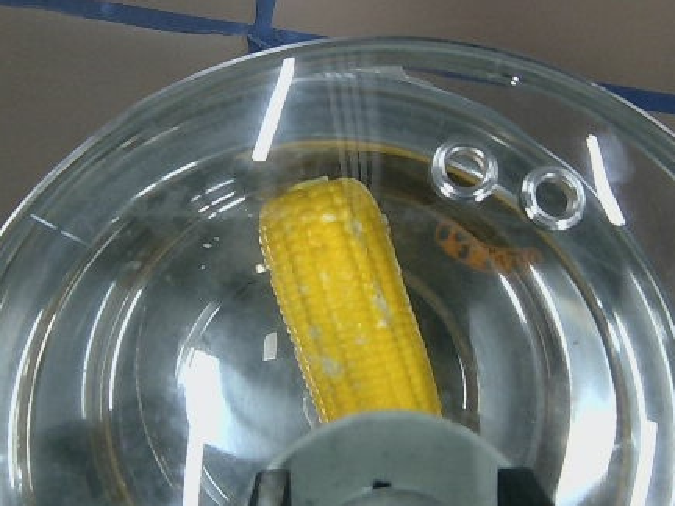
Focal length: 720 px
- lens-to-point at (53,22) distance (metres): 0.36
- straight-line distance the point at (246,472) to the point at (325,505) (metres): 0.15
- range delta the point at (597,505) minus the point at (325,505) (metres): 0.10
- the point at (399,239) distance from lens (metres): 0.28
